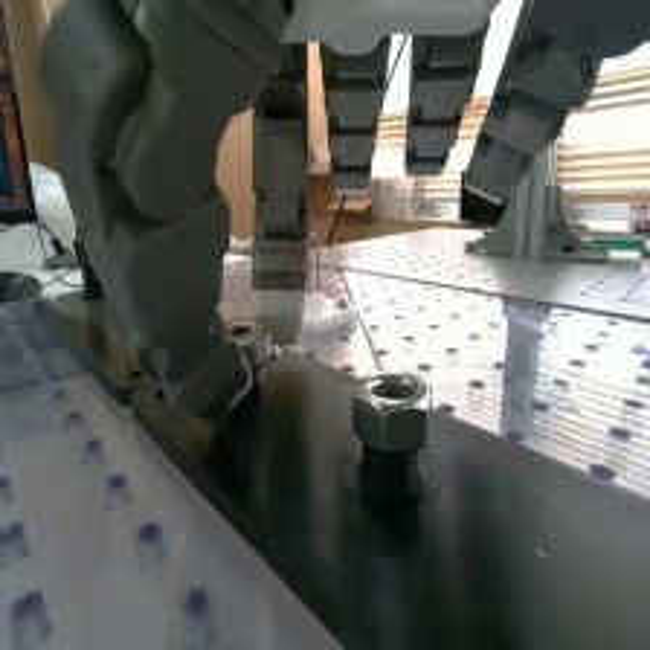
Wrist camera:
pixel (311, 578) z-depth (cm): 7.8
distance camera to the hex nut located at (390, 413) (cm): 9.1
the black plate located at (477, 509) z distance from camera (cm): 9.2
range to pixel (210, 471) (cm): 10.8
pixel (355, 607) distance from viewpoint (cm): 7.2
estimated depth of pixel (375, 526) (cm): 8.9
